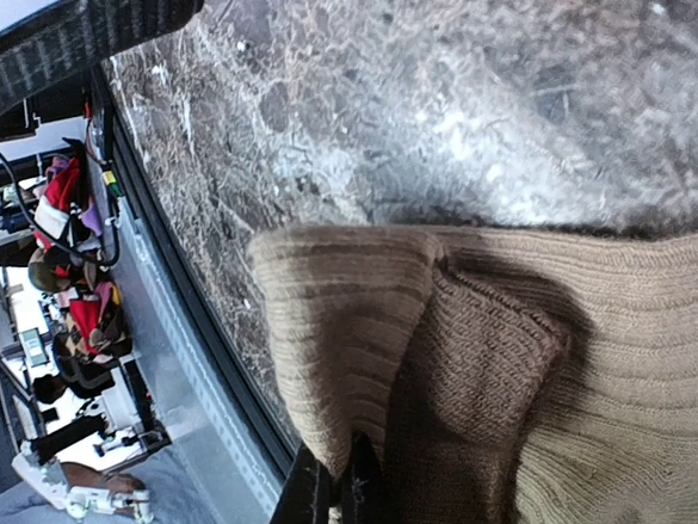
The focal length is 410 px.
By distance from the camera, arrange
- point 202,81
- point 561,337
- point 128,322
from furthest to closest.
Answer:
1. point 128,322
2. point 202,81
3. point 561,337

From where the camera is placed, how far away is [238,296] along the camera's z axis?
0.180 metres

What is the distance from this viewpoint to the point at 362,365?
0.257 feet

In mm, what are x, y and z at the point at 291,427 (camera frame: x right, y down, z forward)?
(-26, 78, 180)

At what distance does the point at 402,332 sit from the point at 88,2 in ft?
0.250

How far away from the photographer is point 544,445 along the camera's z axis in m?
0.068

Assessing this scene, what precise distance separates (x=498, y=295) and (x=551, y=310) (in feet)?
0.034

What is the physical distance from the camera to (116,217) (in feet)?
1.243

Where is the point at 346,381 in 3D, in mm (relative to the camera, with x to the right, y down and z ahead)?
(0, 23, 77)

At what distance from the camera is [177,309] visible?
26.7 centimetres

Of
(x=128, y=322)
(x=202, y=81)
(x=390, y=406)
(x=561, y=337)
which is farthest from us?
(x=128, y=322)

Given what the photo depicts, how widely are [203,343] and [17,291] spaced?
4240mm

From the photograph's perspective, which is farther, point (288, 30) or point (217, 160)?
point (217, 160)

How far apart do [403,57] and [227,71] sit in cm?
8.4

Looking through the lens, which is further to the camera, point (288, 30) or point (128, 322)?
point (128, 322)

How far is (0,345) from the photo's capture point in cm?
298.4

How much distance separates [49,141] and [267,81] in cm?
62.9

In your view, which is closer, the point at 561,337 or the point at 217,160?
the point at 561,337

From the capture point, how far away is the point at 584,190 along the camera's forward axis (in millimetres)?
59

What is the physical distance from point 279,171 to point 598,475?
0.117 m

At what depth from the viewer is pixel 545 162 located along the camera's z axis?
0.206 feet

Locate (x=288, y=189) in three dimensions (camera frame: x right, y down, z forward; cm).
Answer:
(-1.9, -2.3, 12.5)

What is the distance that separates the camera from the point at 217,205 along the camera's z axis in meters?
0.170
